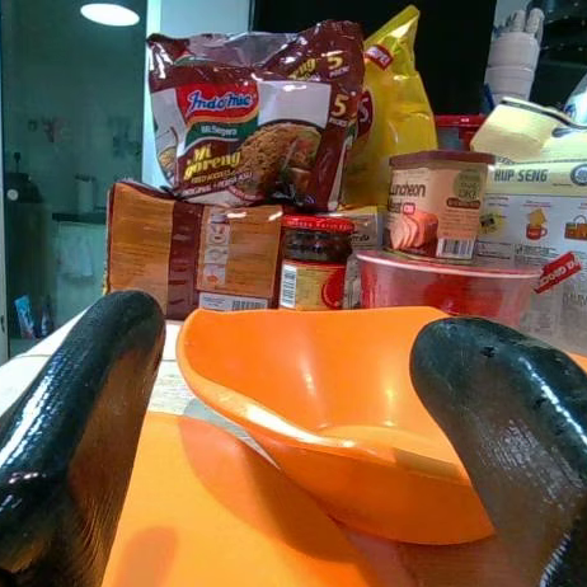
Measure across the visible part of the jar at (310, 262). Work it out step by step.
True size ≈ 5.4 cm
Opposite edges: (282, 261), (345, 264)
Size in the image = √((345 − 282)² + (264 − 261)²) = 63 px
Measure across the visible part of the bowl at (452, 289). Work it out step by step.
True size ≈ 11.4 cm
Opposite edges: (361, 280), (529, 297)
Size in the image = √((529 − 361)² + (297 − 280)²) = 169 px
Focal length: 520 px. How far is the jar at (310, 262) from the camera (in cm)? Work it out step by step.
Distance from the camera = focal length × true size / size in the image = 520 × 5.4 / 63 = 44.6 cm
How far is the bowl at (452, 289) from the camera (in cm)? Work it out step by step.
Distance from the camera = focal length × true size / size in the image = 520 × 11.4 / 169 = 35.1 cm
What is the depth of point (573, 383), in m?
0.07
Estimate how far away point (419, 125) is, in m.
0.47
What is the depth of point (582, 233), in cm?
40.0
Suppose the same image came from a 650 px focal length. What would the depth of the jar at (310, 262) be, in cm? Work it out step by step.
Distance from the camera = focal length × true size / size in the image = 650 × 5.4 / 63 = 55.7 cm
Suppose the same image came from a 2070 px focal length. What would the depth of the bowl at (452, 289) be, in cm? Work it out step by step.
Distance from the camera = focal length × true size / size in the image = 2070 × 11.4 / 169 = 139.6 cm
